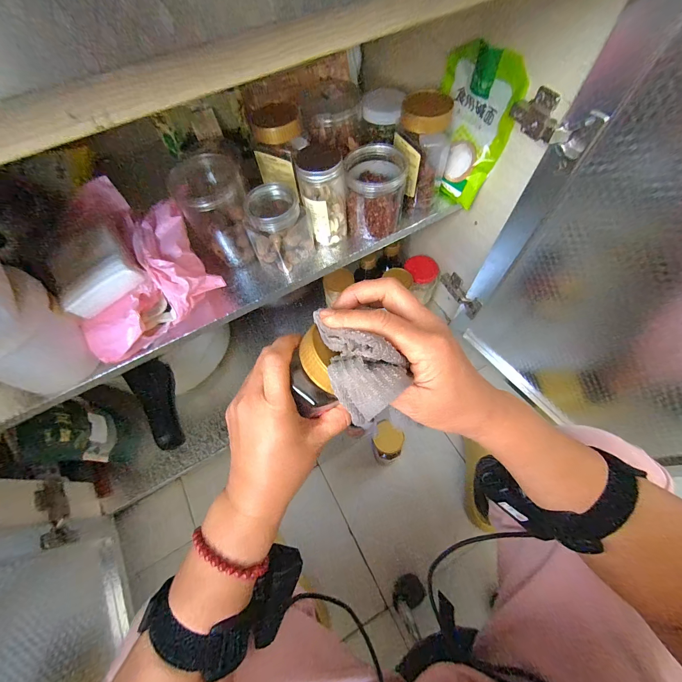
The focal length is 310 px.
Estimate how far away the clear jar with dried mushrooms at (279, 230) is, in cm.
42.4
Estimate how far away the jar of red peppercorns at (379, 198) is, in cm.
44.5
